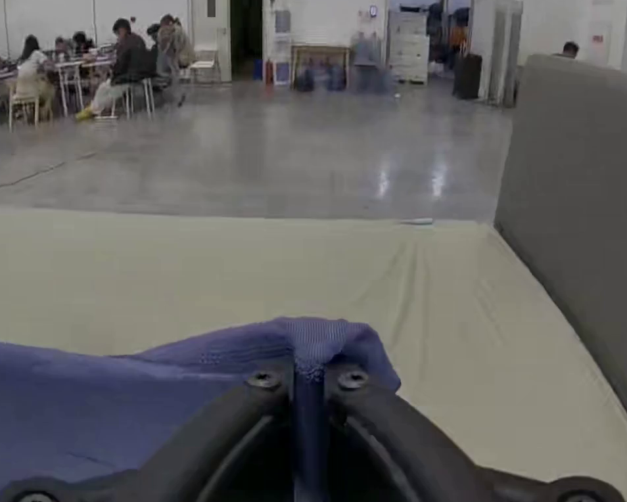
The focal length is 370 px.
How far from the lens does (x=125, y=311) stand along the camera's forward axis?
27.76 inches

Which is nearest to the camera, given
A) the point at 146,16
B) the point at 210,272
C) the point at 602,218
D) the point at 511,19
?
the point at 602,218

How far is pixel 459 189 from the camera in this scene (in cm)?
278.3

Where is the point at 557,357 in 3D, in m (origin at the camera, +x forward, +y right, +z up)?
(0.609, 0.465, -0.219)

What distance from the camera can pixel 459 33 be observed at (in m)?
5.99

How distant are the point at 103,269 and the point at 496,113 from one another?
572.8 cm

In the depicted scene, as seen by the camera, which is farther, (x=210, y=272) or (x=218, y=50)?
(x=218, y=50)

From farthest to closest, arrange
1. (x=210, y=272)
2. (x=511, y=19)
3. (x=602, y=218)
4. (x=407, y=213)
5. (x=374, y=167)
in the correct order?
(x=511, y=19) → (x=374, y=167) → (x=407, y=213) → (x=210, y=272) → (x=602, y=218)

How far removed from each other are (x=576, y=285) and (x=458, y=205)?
2002 millimetres

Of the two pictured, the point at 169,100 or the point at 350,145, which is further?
the point at 169,100

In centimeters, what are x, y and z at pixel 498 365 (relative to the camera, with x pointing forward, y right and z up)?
(61.0, 33.1, -21.4)

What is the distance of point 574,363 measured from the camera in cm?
58.8

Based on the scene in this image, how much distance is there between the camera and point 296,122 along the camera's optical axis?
13.303 feet

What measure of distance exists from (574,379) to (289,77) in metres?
6.29

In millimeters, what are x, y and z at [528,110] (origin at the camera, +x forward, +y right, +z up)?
(787, 541, 332)

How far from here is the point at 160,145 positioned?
10.891 feet

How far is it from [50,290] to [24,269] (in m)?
0.14

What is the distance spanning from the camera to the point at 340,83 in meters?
5.61

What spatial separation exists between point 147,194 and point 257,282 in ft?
6.64

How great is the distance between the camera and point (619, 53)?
4.46 m

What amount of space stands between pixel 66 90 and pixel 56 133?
42.62 inches

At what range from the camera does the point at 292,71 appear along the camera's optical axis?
5710 mm

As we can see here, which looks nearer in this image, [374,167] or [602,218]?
[602,218]
